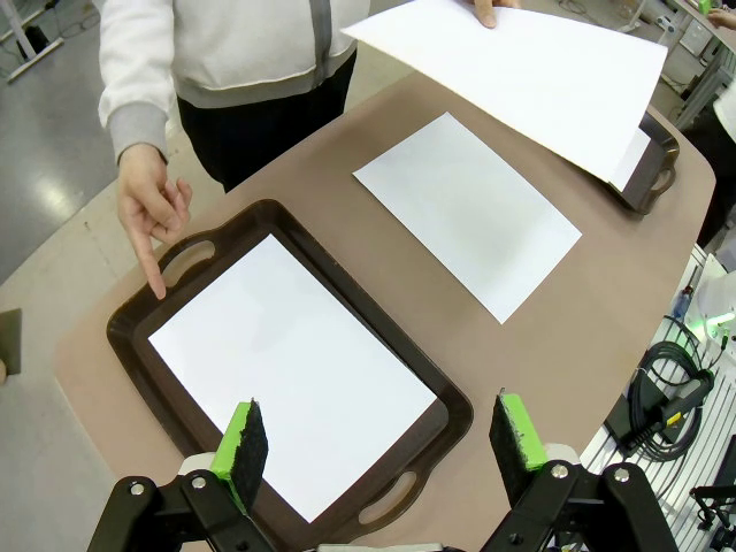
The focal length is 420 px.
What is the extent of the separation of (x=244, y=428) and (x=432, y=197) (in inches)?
19.84

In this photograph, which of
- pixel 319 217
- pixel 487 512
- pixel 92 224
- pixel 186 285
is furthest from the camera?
pixel 92 224

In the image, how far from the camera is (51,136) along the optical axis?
5.391ft

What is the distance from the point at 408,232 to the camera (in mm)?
558

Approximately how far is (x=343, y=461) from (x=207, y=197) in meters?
1.397

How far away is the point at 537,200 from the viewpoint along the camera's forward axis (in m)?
0.597

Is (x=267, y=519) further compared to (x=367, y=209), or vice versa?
(x=367, y=209)

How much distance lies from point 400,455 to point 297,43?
587 millimetres

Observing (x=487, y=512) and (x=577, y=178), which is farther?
(x=577, y=178)

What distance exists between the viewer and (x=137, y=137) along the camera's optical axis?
1.285ft

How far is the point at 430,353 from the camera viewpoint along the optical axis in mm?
500

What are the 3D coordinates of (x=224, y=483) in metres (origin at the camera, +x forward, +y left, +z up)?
(0.106, 0.041, -0.059)

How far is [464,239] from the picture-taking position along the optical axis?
561 millimetres

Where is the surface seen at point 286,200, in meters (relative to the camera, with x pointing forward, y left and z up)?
(0.564, 0.109, 0.110)

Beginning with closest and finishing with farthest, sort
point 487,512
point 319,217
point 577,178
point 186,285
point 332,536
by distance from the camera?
point 332,536, point 487,512, point 186,285, point 319,217, point 577,178

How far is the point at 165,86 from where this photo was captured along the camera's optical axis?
1.396 feet

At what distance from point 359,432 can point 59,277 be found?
1587 mm

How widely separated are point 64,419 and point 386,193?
1.469m

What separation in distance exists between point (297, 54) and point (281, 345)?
0.435 meters

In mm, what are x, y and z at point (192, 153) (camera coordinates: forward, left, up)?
(1647, 753, 549)

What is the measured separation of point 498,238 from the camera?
0.566 meters

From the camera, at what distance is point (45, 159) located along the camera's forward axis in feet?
5.216
